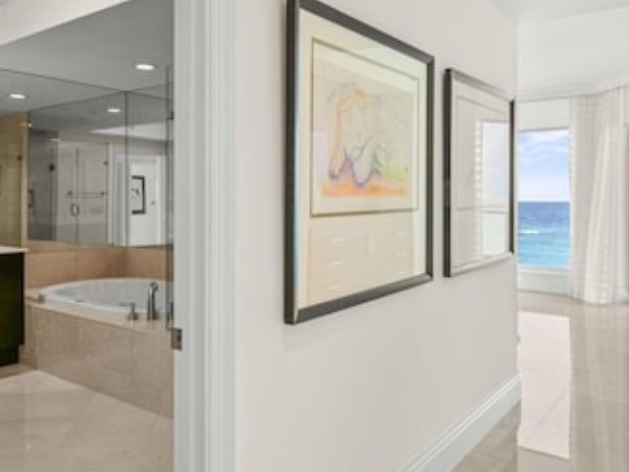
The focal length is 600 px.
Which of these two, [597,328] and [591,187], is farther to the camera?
[591,187]

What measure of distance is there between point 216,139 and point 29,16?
2765 millimetres

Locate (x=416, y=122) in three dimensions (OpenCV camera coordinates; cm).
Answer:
(42, -47, 245)

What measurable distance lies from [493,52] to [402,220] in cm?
150

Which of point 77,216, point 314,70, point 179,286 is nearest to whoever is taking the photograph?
point 179,286

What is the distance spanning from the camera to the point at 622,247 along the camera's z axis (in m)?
6.95

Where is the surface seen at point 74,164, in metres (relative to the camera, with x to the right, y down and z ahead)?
(-2.03, -0.61, 5.03)

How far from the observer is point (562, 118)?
26.0 feet

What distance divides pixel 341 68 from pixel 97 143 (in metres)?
3.57

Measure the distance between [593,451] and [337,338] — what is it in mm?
1806

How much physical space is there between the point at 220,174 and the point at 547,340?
467 cm

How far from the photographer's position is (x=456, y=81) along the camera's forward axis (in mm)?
2801

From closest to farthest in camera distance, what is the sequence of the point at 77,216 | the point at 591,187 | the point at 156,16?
the point at 156,16
the point at 77,216
the point at 591,187

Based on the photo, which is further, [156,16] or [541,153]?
[541,153]

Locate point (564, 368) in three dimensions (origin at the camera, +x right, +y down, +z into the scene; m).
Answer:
(1.87, 0.99, 4.51)

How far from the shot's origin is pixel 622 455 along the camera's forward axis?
2.99 meters

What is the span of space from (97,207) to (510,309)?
3.42 meters

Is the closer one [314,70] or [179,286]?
[179,286]

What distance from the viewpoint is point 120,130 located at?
193 inches

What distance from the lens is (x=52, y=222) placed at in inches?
201

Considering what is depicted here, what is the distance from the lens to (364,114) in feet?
6.90

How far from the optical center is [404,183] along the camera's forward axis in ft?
7.82

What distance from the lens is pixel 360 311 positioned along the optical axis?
216 centimetres
